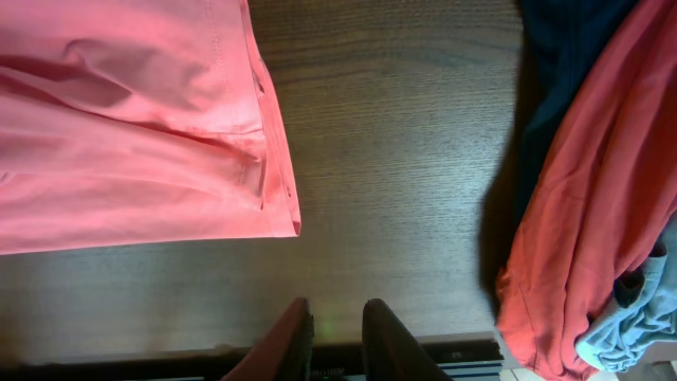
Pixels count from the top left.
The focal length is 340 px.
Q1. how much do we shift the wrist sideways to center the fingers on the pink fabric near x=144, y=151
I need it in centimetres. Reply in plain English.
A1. To line the gripper up with the pink fabric near x=144, y=151, it needs to move 14.1 cm left.

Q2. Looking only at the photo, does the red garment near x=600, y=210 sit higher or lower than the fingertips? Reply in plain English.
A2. In the photo, the red garment near x=600, y=210 appears higher than the fingertips.

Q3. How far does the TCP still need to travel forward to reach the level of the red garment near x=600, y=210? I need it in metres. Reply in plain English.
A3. Looking down the gripper's axis, the fingertips are behind the red garment near x=600, y=210 by 0.130 m.

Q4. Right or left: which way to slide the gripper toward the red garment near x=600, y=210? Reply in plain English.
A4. Relative to the gripper, the red garment near x=600, y=210 is on the right.

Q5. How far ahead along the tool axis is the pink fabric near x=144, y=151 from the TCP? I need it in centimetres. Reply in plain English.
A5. The forward offset of the pink fabric near x=144, y=151 from the gripper's fingertips along the gripper's axis is 16.6 cm.

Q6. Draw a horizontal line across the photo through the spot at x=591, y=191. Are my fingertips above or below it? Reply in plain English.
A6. In the photo, the fingertips are below the spot at x=591, y=191.

